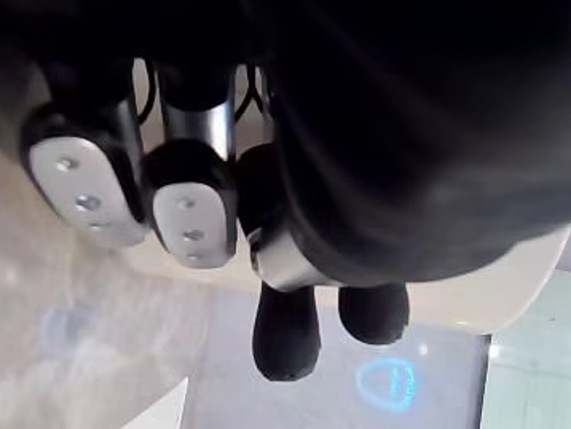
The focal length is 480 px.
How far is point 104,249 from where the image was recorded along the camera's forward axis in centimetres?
14.9

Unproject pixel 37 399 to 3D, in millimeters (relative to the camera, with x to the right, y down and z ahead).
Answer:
(-65, 48, 120)

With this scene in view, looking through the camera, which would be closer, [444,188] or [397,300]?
[444,188]

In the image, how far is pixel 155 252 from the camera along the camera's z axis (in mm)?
178

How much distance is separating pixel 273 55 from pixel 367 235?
27mm

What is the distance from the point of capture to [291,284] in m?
0.103

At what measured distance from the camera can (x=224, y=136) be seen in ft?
0.371

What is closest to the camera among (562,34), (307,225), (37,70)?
(562,34)

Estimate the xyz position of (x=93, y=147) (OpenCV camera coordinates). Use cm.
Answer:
(-3.5, -1.2, 8.7)

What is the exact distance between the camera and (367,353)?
0.519 meters

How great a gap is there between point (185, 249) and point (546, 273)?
5.16 inches

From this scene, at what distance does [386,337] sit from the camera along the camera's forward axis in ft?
0.406

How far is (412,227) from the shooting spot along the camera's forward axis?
0.211 ft

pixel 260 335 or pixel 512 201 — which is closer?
pixel 512 201

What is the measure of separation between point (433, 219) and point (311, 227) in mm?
19

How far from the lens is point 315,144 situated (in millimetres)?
64

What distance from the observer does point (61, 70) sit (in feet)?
0.268

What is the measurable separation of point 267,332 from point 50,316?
0.056 m

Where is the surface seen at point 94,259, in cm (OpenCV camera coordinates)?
(-5.8, 1.4, 14.3)

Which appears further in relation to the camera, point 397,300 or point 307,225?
point 397,300

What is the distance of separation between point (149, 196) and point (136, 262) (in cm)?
9.1

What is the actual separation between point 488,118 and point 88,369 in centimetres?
14.5

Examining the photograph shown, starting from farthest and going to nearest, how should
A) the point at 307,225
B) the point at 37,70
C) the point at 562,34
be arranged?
the point at 37,70, the point at 307,225, the point at 562,34
